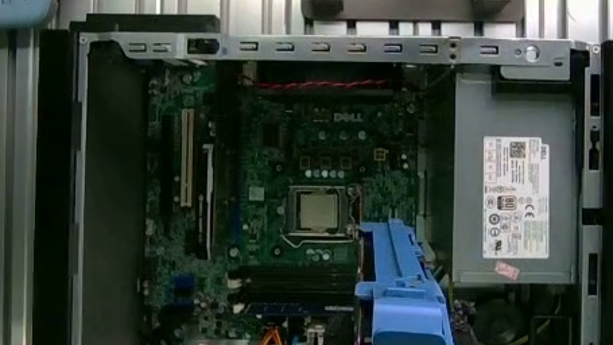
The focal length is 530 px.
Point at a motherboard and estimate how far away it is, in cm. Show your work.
Pixel: (268, 174)
Opposite edges: (146, 200), (417, 207)
Size in pixels = √((417 − 146)² + (207 − 200)²) = 271 px
Actual size ≈ 24.3 cm
Depth = focal length × actual size ÷ size in pixels = 530 × 24.3 ÷ 271 = 47.5 cm
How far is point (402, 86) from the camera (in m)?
0.474
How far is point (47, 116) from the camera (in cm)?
32.3
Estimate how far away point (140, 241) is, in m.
0.468
